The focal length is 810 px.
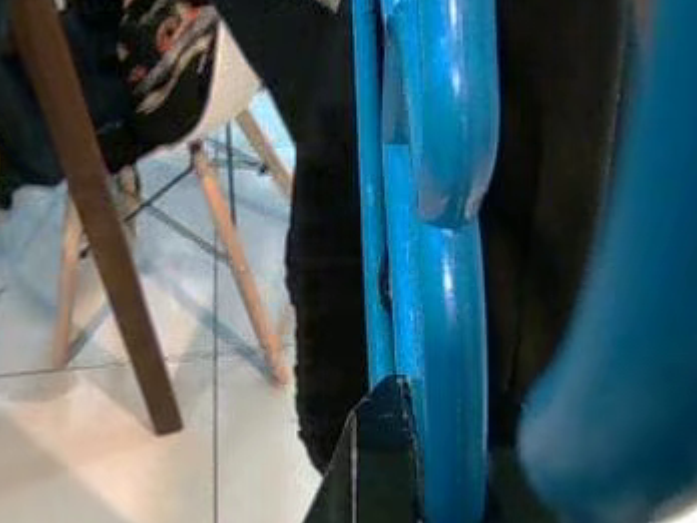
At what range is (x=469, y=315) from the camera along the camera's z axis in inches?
2.82

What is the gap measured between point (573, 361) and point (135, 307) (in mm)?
1011

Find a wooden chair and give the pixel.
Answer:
(231, 261)

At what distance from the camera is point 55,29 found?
2.494 ft

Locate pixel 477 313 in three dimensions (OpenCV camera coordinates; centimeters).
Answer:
(1.2, 0.5, 7.2)

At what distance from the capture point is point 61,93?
0.80 metres

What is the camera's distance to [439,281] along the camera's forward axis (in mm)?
72

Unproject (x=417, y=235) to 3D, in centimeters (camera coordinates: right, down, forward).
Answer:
(0.6, -0.2, 7.4)

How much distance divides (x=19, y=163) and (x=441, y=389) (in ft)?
2.62

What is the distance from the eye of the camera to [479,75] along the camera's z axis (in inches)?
2.67

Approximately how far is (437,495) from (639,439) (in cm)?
1.9

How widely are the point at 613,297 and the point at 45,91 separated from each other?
80.6 centimetres

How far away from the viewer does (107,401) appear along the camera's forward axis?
1.25 metres

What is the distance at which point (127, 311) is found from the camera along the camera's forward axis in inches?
40.60

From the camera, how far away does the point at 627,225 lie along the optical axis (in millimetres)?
61
